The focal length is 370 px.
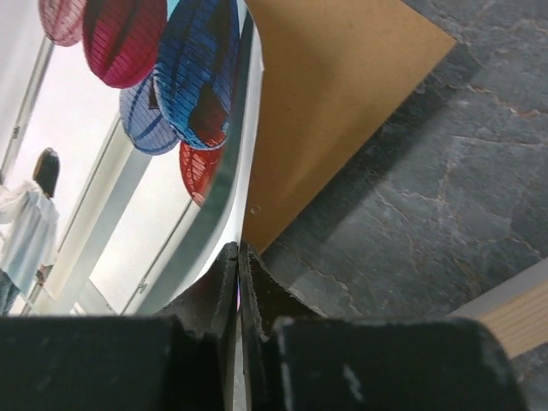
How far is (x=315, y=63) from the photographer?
0.452ft

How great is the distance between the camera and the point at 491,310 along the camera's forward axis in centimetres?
12.2

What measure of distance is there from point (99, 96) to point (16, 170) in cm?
9.1

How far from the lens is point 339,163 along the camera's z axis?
0.141m

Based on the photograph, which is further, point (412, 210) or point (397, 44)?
point (412, 210)

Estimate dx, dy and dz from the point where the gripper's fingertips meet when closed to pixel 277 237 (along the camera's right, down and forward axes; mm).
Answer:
(16, -3, 22)

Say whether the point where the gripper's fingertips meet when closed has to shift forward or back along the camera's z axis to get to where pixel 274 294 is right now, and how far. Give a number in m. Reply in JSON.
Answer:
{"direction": "back", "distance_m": 0.058}

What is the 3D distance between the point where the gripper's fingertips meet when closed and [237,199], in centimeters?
2.0

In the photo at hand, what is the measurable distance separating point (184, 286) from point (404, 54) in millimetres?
137

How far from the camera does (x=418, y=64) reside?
0.123 metres

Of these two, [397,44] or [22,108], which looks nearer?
[397,44]

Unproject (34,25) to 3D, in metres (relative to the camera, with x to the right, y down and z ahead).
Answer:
(-0.142, -0.107, 0.206)

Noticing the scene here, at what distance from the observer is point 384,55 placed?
127 millimetres

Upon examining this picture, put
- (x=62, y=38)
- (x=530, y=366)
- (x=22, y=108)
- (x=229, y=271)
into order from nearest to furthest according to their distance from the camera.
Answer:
(x=229, y=271) → (x=530, y=366) → (x=62, y=38) → (x=22, y=108)

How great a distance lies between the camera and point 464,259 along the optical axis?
143 millimetres

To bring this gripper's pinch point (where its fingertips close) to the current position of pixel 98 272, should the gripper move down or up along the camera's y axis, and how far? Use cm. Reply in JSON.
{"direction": "down", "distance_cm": 2.1}

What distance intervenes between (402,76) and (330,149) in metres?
0.034

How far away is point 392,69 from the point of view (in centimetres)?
12.6

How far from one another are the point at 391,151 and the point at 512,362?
8.7 centimetres

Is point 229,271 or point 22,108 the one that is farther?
point 22,108

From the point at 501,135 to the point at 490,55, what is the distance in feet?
0.095

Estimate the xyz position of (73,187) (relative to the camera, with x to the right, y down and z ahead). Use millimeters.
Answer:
(-116, -11, 204)

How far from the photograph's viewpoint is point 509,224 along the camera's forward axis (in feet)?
0.449

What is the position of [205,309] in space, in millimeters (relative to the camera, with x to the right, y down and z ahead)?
(-15, 23, 79)

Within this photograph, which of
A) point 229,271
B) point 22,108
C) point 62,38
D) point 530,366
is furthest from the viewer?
point 22,108

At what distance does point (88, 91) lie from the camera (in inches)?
7.61

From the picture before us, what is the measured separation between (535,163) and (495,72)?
3.5 cm
